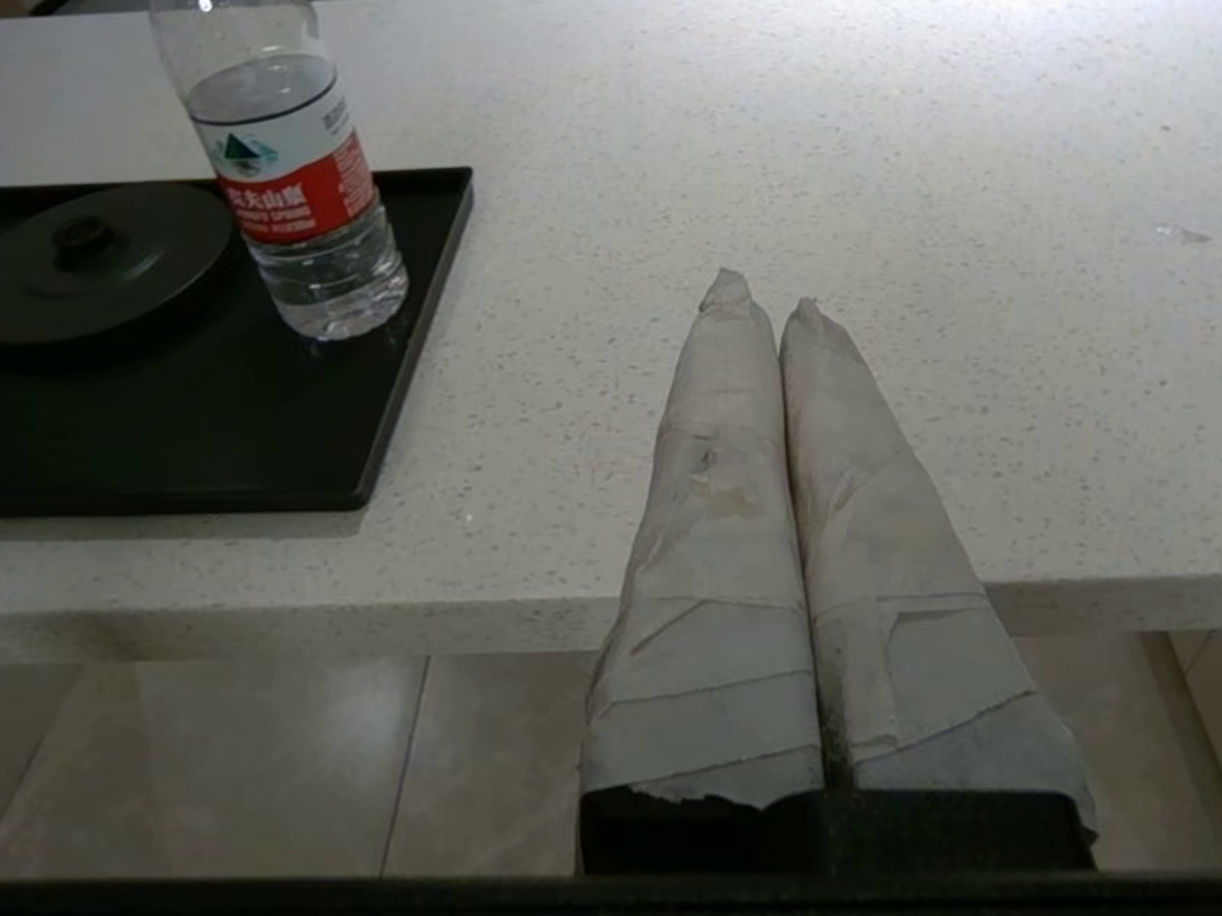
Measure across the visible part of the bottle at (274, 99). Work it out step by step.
Physical span ≈ 6.2 cm
Endpoints: (194, 130), (337, 76)
Span in the image = sqrt((337 - 194)^2 + (130 - 76)^2) = 153 px
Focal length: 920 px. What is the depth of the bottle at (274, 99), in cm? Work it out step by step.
Distance from the camera = focal length * physical span / span in the image = 920 * 6.2 / 153 = 37.3 cm
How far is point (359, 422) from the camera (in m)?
0.409
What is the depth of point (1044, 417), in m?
0.387
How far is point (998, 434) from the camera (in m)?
0.383
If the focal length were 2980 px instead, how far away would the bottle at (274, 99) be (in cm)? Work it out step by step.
Distance from the camera = focal length * physical span / span in the image = 2980 * 6.2 / 153 = 120.8 cm
